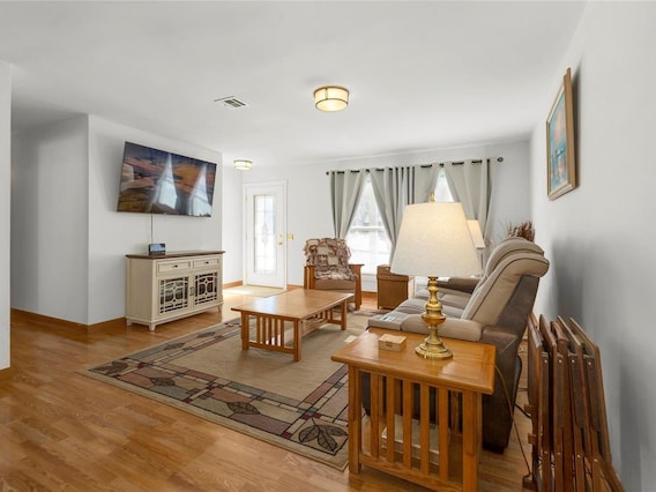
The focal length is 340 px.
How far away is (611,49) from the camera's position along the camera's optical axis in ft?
5.15

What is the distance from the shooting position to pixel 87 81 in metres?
2.78

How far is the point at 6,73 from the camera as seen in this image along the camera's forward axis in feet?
8.12

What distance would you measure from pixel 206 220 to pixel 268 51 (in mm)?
3315

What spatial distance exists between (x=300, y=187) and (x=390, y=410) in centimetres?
522

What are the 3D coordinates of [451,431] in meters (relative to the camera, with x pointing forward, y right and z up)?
(1.77, 0.63, -0.95)

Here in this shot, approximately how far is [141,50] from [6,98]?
1.18 metres

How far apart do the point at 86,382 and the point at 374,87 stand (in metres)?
3.28

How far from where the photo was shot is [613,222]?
1536 millimetres

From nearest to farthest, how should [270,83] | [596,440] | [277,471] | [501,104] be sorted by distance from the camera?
[596,440] < [277,471] < [270,83] < [501,104]

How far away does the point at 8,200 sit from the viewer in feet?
8.27

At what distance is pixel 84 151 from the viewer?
364cm

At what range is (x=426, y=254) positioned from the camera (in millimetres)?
1406

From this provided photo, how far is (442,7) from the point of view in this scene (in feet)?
6.36

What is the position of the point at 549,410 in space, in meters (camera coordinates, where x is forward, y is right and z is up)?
(1.32, 0.84, -0.62)

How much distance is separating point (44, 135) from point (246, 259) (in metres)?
3.79

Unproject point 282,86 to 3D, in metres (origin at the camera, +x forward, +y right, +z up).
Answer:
(2.89, -0.39, 1.37)

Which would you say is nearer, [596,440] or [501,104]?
[596,440]

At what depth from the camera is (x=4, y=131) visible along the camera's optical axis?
97.1 inches

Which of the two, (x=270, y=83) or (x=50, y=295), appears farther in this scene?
(x=50, y=295)

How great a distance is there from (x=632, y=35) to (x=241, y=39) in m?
2.00

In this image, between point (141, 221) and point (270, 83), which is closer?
point (270, 83)

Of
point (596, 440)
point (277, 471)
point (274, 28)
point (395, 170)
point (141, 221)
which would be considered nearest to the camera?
point (596, 440)
